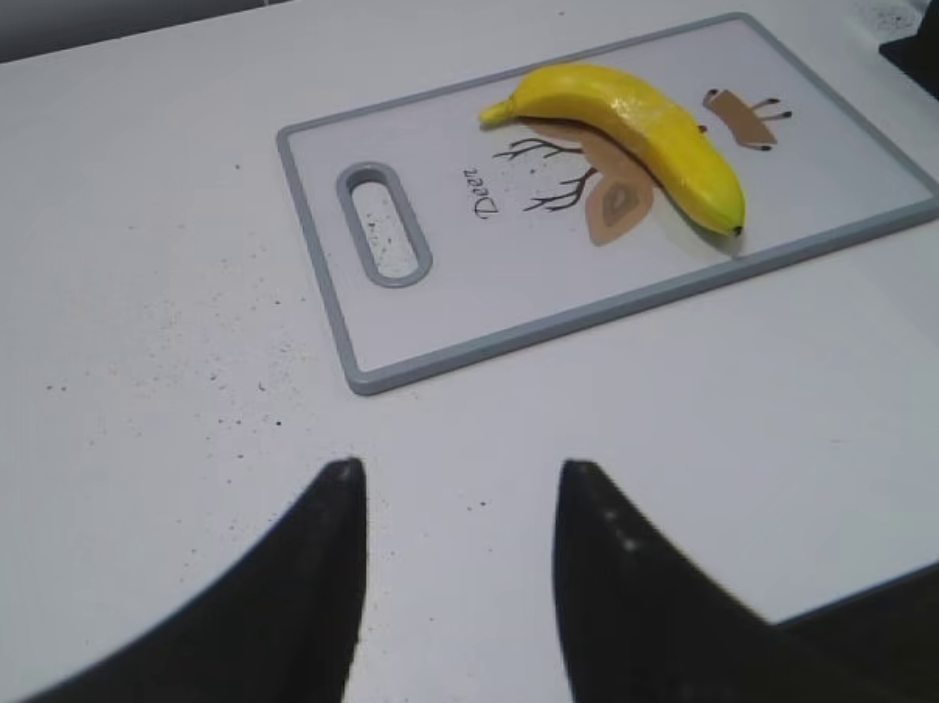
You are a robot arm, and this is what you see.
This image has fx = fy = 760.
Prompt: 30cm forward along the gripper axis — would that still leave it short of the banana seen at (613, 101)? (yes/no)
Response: yes

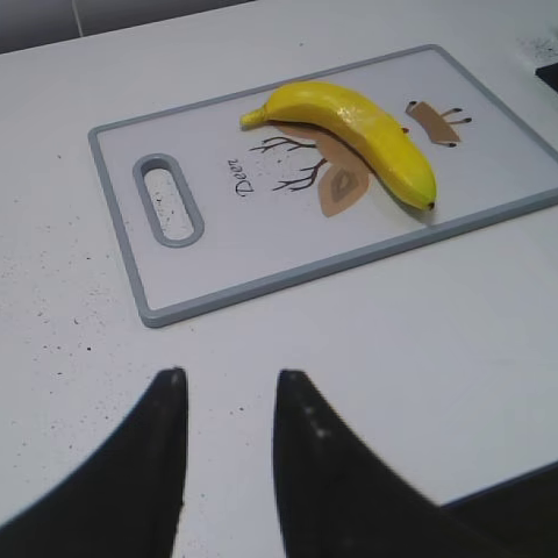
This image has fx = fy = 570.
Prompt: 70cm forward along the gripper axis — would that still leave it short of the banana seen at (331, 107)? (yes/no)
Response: no

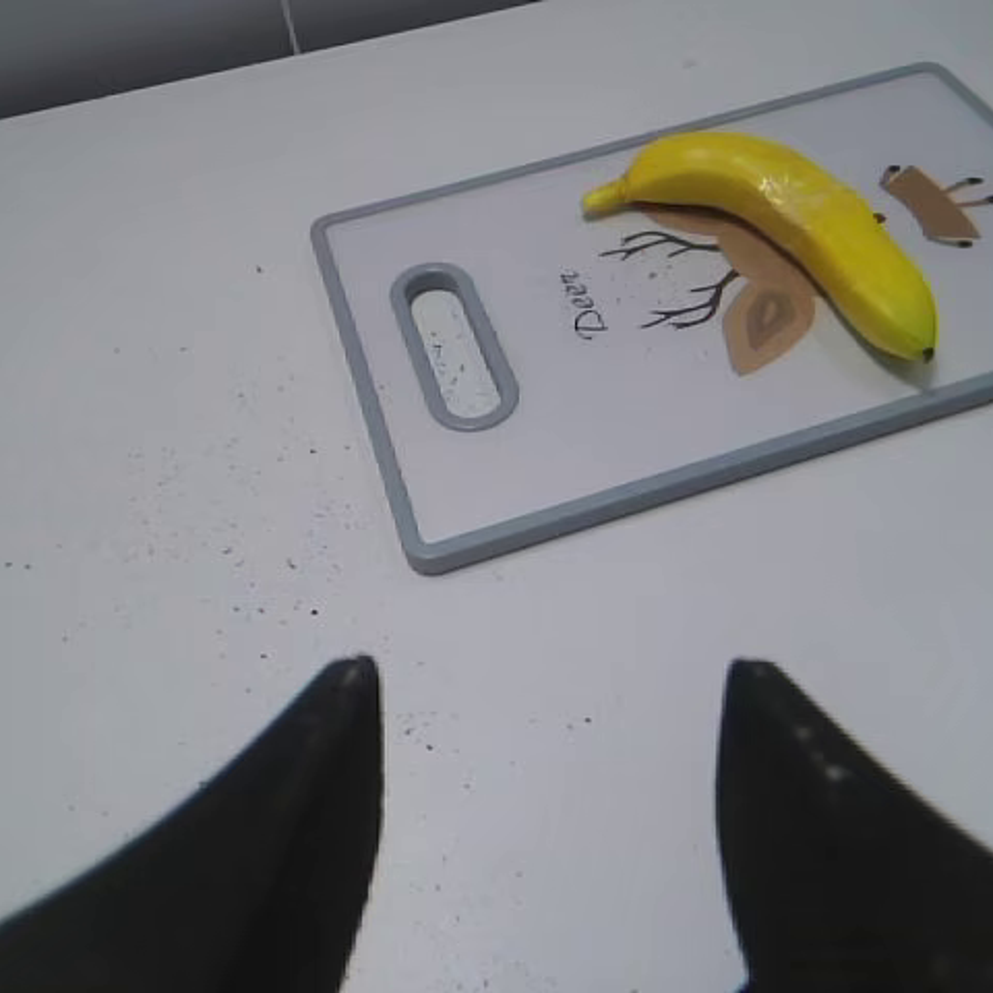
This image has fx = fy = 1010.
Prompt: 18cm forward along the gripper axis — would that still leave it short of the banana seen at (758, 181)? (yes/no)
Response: yes

